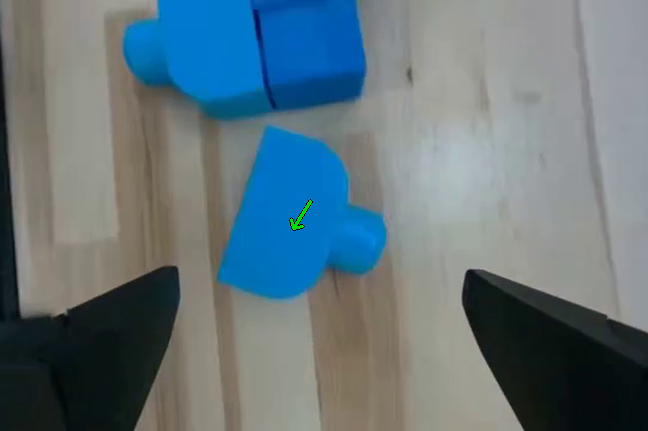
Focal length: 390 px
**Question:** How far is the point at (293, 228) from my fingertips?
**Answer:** 4.3 centimeters

